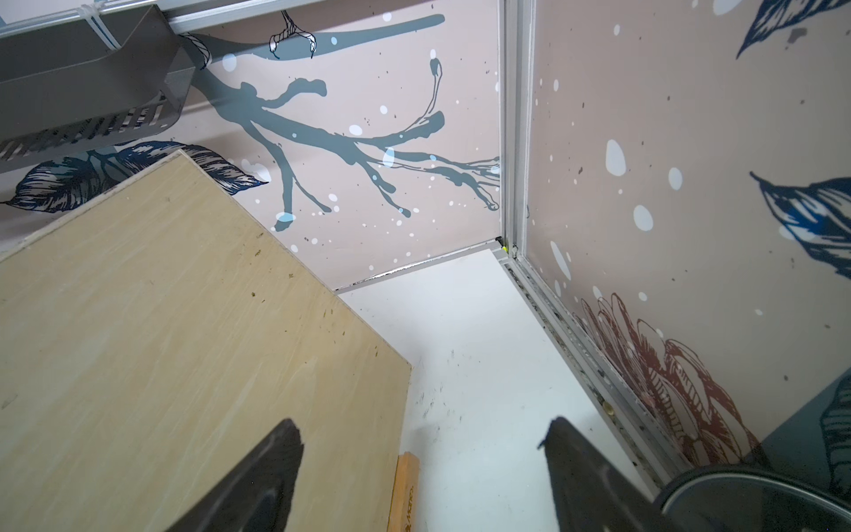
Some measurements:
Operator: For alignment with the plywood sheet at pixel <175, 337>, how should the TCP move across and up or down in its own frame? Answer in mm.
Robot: left 150 millimeters; down 29 millimeters
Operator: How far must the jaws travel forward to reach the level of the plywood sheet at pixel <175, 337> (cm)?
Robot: 8 centimeters
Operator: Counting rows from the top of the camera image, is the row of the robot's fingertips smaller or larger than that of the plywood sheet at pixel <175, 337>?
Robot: larger
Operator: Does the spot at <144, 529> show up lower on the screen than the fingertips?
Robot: yes
